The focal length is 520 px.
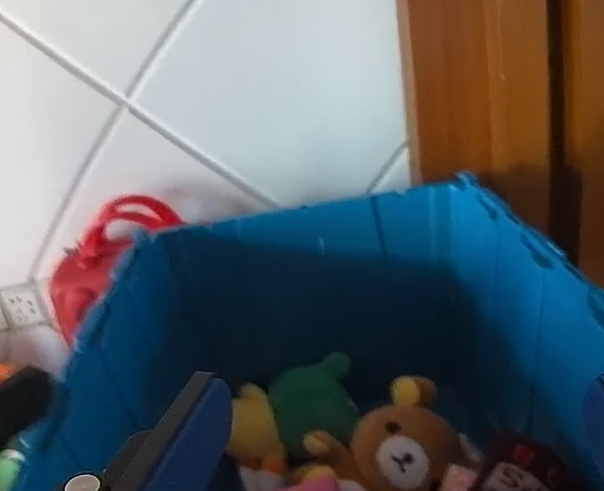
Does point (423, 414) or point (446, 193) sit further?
point (446, 193)

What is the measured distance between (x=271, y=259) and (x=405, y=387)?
0.226 m

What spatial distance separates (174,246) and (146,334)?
0.135 meters

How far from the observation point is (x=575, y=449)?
34.4cm

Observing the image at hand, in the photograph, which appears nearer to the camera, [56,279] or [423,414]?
[423,414]

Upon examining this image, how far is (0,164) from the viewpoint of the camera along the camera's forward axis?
757mm

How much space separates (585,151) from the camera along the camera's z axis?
71.7 cm

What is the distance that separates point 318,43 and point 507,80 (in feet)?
0.947

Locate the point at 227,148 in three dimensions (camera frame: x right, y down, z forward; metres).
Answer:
(-0.119, -0.149, 0.799)

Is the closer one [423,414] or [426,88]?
[423,414]

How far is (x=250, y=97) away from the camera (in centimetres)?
77.4

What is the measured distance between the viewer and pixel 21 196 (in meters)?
0.780

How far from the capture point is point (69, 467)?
0.306 metres

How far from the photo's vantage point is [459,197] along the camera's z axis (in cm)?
57.5

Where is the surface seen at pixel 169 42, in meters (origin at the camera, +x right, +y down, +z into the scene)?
(-0.210, -0.299, 0.726)

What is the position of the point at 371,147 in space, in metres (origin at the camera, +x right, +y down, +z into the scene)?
(0.110, -0.159, 0.825)

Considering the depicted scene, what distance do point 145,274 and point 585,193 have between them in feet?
2.182

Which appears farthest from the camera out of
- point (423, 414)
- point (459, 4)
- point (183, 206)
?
point (183, 206)

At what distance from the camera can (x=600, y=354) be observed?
1.000ft

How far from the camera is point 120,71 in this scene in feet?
2.403

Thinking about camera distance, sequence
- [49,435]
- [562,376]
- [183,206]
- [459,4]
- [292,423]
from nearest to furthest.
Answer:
[49,435] < [562,376] < [292,423] < [459,4] < [183,206]

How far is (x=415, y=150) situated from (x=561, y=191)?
0.260 m

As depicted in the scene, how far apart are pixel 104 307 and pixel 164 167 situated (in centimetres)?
40.3
